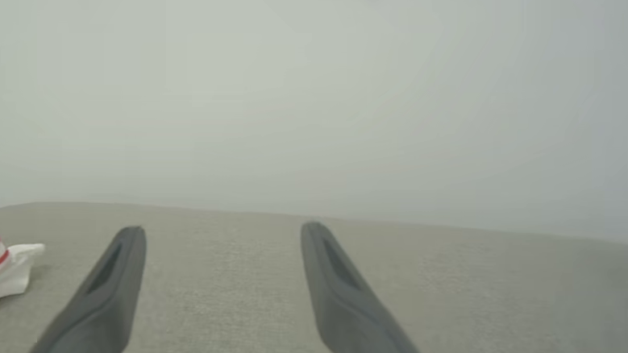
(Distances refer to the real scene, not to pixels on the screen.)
Query: how far away is pixel (83, 351) from pixel (179, 114)
Result: Somewhere around 22.4in.
Query: Find which of pixel (177, 163) and pixel (83, 351) lies farther from the camera.
Result: My answer is pixel (177, 163).
Query: Is pixel (411, 102) less than 16in from the camera? (Y/N)
Result: N
Query: How far back from the lens is pixel (179, 114)?
Result: 23.2in from the camera.
Query: please estimate depth for pixel (375, 27)
Result: Approximately 22.8in.
Query: What's the depth to pixel (346, 280)?
Result: It's about 3.3in away.
